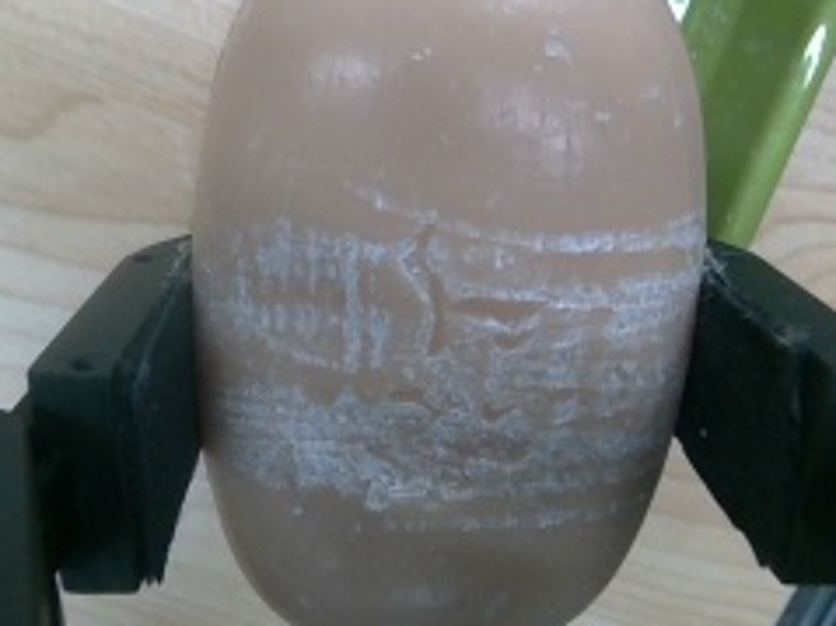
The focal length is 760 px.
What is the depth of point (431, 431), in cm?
7.4
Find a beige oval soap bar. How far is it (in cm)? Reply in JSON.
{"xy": [449, 211], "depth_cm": 6.8}
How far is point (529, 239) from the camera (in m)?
0.07
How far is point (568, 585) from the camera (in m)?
0.08
